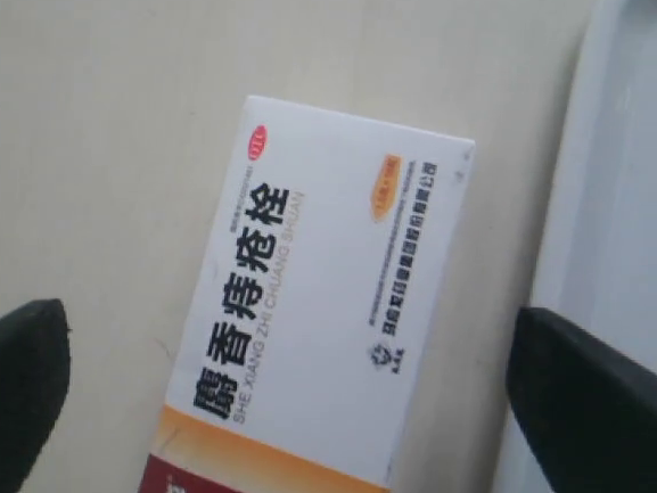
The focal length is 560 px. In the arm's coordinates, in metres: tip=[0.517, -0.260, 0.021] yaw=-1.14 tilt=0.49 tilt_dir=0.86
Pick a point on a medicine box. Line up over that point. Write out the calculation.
Medicine box: at (315, 323)
Going straight down, the gripper lands at: (307, 336)
Gap right in the image ≈ 0.001 m
Gap up in the image ≈ 0.003 m
Image right, in the arm's axes = (cos(yaw), sin(yaw)) = (cos(-1.14), sin(-1.14)) = (0.418, -0.909)
Image up, in the arm's axes = (-sin(yaw), cos(yaw)) = (0.909, 0.418)
Move = gap right × image right + gap up × image up = 0.001 × (0.418, -0.909) + 0.003 × (0.909, 0.418) = (0.003, 0.000) m
Goal = tip + move = (0.517, -0.260) + (0.003, 0.000) = (0.520, -0.260) m
Length of the move = √(0.003² + 0.000²) = 0.003 m
Already lined up (within 0.02 m)? 0.003 < 0.02, so yes
